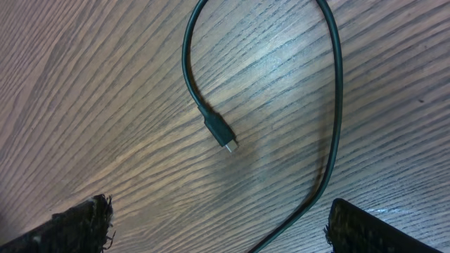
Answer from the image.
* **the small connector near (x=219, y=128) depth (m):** 0.169
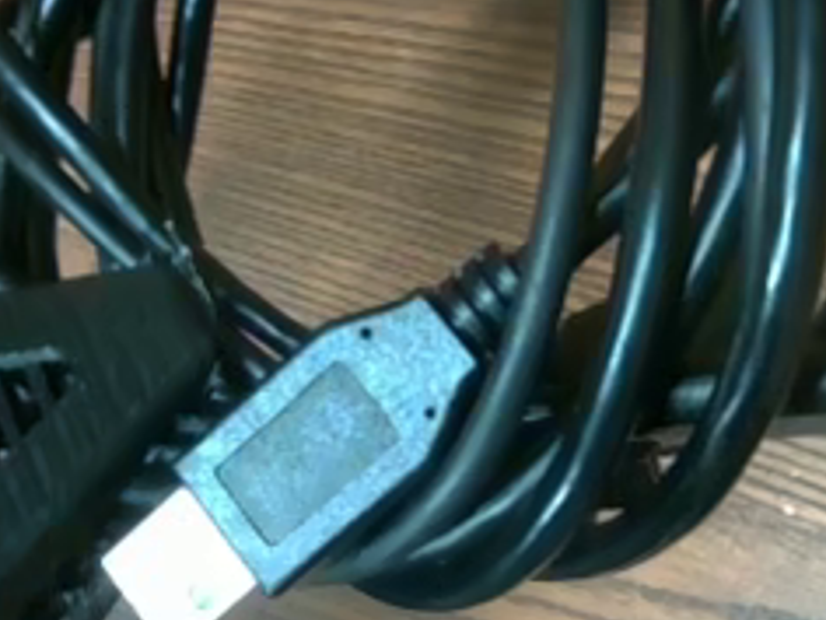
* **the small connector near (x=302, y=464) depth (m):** 0.116
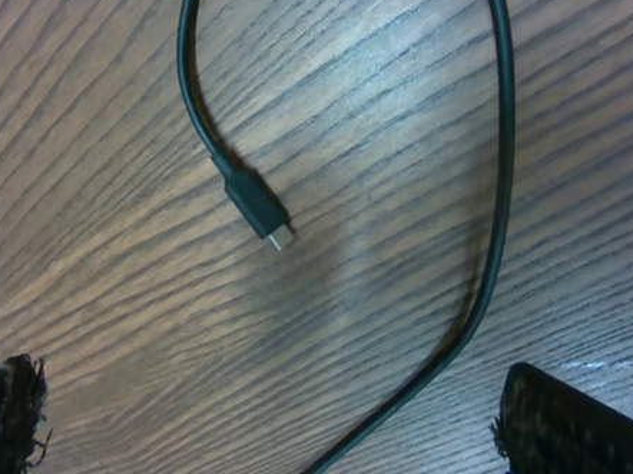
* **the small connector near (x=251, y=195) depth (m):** 0.166
